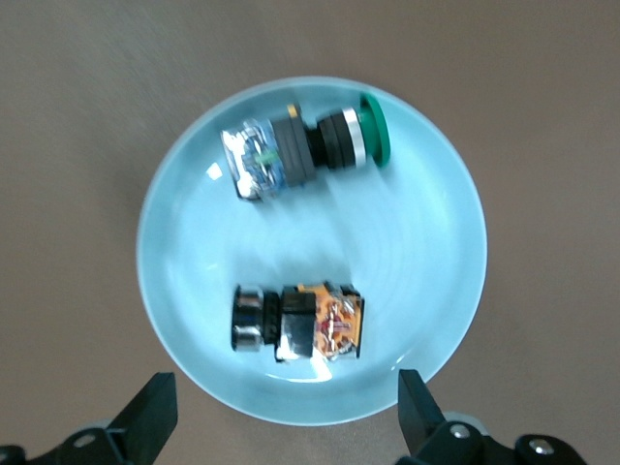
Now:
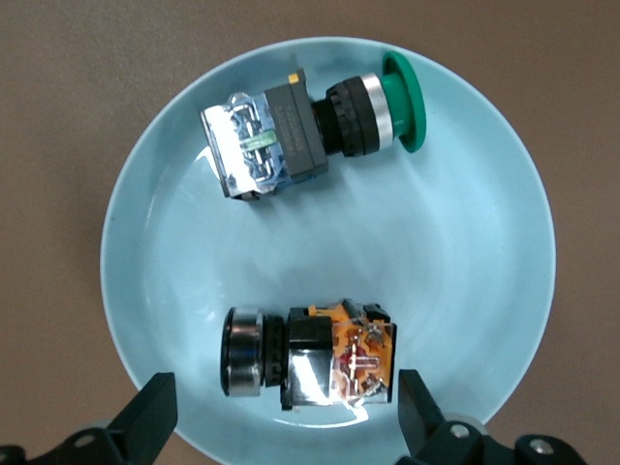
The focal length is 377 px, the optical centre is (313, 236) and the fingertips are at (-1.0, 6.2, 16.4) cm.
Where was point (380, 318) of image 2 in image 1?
[352, 294]
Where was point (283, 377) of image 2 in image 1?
[277, 337]
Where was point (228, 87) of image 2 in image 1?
[241, 113]
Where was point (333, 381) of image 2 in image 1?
[316, 340]
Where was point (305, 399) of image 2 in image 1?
[294, 354]
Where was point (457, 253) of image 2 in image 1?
[415, 245]
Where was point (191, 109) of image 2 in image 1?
[211, 129]
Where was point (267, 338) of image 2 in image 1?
[266, 307]
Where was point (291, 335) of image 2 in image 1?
[284, 305]
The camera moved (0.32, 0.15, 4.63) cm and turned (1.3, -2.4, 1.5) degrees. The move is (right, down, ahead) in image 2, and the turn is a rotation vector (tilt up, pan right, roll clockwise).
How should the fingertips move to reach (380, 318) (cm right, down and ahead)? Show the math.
Same point in image 1: (352, 294)
Lens distortion: small
Corrected for the turn = (352, 294) rotated by (-1.3, 2.4, -1.5) degrees = (370, 302)
Parallax in y = 302 - 318 = -16 px
Pixels from centre = 302 - 236 = 66 px
Depth = (focal length × move down - pixels from centre × move ahead) / parallax = (377 × 0.15 - 66 × 4.63) / (-16) = (56.55 - 305.58) / (-16) = -249.03 / (-16) = 15.6 cm
Right of the camera = (x - centre x) × depth / focal length = (380 - 313) × 15.6 / 377 = 2.8 cm
Down from the camera = (y - centre y) × depth / focal length = (318 - 236) × 15.6 / 377 = 3.4 cm
Offset = (right, down, depth) - fingertips = (2.8, 3.4, 15.6) - (-1.0, 6.2, 16.4) = (3.8, -2.8, -0.8) cm
Is that point where the fingertips would close? no
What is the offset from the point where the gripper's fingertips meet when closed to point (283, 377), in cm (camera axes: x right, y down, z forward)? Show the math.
Same point in image 1: (277, 337)
Lens distortion: small
Corrected for the turn = (277, 337) rotated by (-1.3, 2.4, -1.5) degrees = (295, 347)
Parallax in y = 347 - 377 = -30 px
Pixels from centre = 347 - 236 = 111 px
Depth = (focal length × move down - pixels from centre × move ahead) / parallax = (377 × 0.15 - 111 × 4.63) / (-30) = (56.55 - 513.93) / (-30) = -457.38 / (-30) = 15.2 cm
Right of the camera = (x - centre x) × depth / focal length = (283 - 313) × 15.2 / 377 = -1.2 cm
Down from the camera = (y - centre y) × depth / focal length = (377 - 236) × 15.2 / 377 = 5.7 cm
Offset = (right, down, depth) - fingertips = (-1.2, 5.7, 15.2) - (-1.0, 6.2, 16.4) = (-0.2, -0.5, -1.2) cm
Is that point where the fingertips would close? yes
